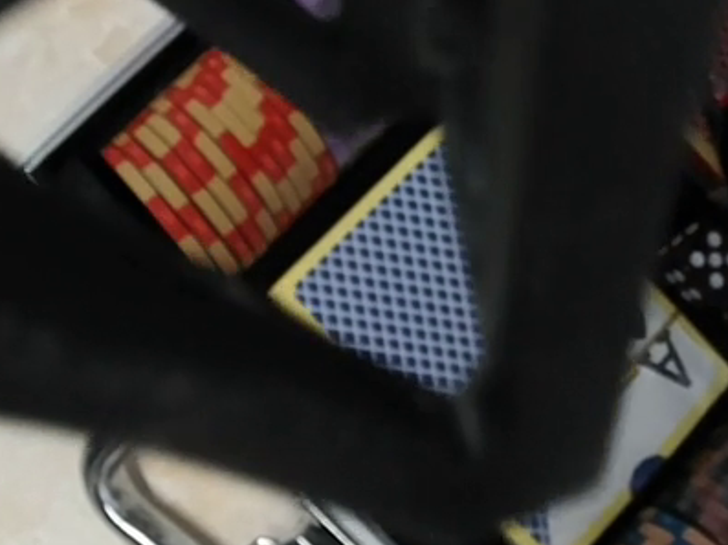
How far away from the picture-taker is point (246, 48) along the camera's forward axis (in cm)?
12.0

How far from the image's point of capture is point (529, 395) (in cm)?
6.2

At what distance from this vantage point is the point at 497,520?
0.244ft

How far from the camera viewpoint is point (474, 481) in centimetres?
6.9

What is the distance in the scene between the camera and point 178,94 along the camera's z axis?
184 millimetres

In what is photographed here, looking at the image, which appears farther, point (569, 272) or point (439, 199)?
point (439, 199)

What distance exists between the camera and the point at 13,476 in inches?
8.17

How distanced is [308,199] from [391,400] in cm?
13.2

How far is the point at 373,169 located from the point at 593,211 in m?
0.157

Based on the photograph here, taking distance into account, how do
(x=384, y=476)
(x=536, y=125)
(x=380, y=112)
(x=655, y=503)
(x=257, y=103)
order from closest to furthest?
1. (x=536, y=125)
2. (x=384, y=476)
3. (x=380, y=112)
4. (x=257, y=103)
5. (x=655, y=503)

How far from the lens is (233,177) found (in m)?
0.179

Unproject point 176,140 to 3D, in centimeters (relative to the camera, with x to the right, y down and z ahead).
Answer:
(-3.6, -2.6, 17.8)

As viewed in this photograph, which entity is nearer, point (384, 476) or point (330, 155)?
point (384, 476)

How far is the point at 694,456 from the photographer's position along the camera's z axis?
0.682ft

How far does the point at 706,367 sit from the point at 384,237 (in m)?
0.081

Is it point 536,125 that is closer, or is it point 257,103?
point 536,125

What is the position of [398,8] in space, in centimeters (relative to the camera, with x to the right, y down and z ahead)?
(0.5, -3.4, 11.8)

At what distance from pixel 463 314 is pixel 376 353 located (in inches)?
0.81

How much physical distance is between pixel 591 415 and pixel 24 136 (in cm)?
18.5

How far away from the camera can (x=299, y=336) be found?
0.062m

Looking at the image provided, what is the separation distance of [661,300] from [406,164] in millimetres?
66

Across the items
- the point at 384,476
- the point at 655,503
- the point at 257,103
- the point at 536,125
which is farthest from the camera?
the point at 655,503

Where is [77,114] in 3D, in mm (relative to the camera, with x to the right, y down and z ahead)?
(-60, -33, 188)
